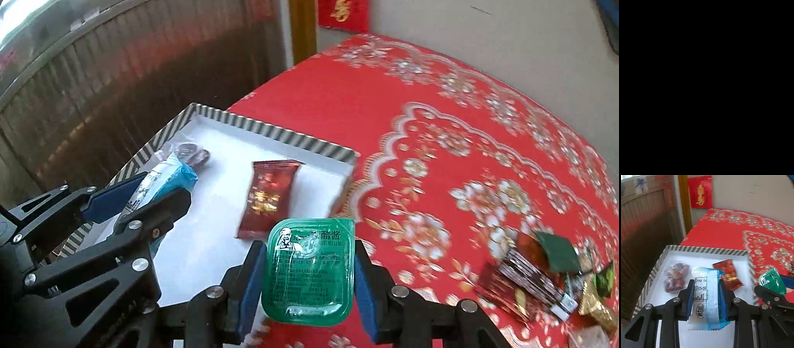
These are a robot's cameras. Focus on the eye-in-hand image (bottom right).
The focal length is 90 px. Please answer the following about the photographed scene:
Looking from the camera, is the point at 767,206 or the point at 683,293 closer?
the point at 683,293

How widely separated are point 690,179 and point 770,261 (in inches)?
27.58

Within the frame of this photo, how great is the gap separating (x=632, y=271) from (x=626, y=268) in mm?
34

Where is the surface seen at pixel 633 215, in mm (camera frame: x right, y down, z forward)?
(-304, -185, 259)

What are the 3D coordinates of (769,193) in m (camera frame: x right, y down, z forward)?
(0.431, -0.467, 0.410)

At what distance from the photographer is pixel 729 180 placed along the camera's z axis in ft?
1.43

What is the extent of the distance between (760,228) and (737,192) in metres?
0.32

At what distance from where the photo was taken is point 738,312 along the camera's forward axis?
0.214 ft

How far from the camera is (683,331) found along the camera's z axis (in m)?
0.13

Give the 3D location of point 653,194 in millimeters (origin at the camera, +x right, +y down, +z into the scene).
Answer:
(-267, -331, 321)

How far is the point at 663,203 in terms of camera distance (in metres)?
0.42

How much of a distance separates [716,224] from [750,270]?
0.956ft

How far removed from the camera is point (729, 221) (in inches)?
17.19

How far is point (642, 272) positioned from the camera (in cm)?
38.3

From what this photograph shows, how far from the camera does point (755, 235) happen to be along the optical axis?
34.9cm

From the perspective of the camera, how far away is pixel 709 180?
45.4 centimetres

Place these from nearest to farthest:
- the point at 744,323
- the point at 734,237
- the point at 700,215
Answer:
the point at 744,323
the point at 734,237
the point at 700,215

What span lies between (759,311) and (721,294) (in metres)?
0.04

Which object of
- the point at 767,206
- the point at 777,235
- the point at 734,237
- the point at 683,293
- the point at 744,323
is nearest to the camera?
the point at 744,323

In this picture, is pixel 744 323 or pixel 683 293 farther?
pixel 683 293

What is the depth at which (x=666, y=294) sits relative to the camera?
0.18 m

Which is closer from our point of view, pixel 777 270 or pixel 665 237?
pixel 777 270

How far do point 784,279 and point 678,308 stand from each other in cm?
15.7
